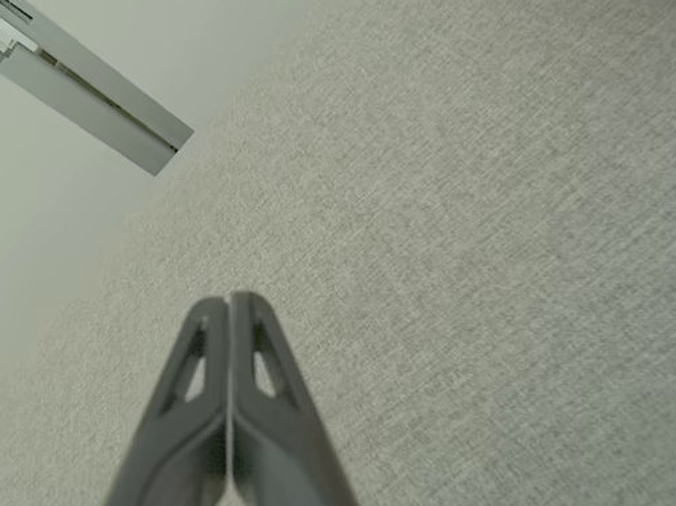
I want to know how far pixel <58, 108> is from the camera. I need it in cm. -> The camera is 68.9 cm from pixel <58, 108>.
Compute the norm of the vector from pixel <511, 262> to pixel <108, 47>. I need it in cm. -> Best guess: 59.4 cm.
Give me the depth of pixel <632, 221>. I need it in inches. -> Its depth is about 7.4 in.
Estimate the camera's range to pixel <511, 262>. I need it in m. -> I'd estimate 0.203 m.
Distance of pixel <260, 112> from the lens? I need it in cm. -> Pixel <260, 112> sits about 36.7 cm away.
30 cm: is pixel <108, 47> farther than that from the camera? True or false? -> True
